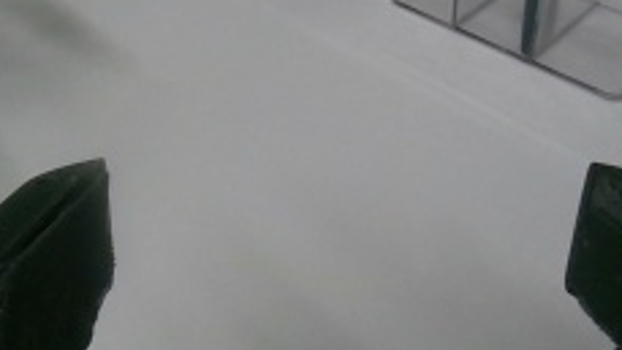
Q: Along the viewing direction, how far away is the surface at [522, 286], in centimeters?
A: Estimated at 20.0 centimeters.
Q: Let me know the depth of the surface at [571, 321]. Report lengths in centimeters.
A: The camera is 19.0 centimeters from the surface at [571, 321].
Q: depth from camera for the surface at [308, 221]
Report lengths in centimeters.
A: Approximately 22.6 centimeters.
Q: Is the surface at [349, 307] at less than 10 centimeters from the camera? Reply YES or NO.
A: NO
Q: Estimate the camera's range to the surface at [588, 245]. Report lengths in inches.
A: I'd say 3.5 inches.
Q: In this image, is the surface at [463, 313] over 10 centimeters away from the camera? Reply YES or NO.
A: YES
